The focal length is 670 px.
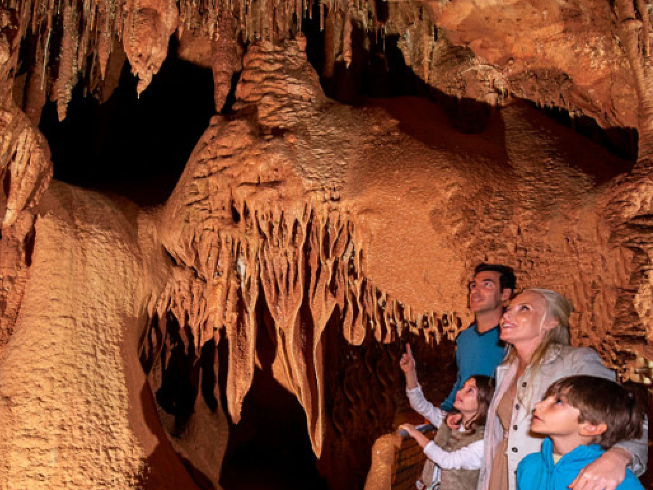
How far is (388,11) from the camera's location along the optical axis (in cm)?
707

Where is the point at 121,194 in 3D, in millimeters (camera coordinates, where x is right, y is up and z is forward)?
(-1832, 451, 6014)

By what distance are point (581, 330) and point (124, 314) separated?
3.33 meters

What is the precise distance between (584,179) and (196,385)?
477 cm

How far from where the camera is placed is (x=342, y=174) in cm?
526

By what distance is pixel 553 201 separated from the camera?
4642 millimetres

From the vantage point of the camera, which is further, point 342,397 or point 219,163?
point 342,397

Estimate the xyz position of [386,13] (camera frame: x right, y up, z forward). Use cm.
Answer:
(63, 246, 709)

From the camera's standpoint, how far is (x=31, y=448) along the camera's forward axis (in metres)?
4.37

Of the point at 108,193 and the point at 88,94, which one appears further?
the point at 88,94

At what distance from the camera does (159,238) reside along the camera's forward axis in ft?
18.6

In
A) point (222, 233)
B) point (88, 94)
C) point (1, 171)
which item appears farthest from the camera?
point (88, 94)

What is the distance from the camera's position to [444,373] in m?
6.72

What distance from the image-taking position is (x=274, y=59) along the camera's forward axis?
5.80 metres

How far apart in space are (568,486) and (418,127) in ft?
12.0

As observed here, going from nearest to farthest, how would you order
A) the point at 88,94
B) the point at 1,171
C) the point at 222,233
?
1. the point at 1,171
2. the point at 222,233
3. the point at 88,94

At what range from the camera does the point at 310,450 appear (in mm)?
8837

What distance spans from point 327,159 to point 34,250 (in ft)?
7.45

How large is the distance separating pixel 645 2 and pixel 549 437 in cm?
345

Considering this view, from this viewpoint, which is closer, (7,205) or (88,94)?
(7,205)

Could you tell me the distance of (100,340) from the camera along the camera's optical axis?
4899 mm

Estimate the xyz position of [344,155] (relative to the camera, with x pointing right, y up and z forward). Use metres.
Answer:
(0.14, 0.71, 5.34)

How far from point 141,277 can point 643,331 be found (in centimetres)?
367
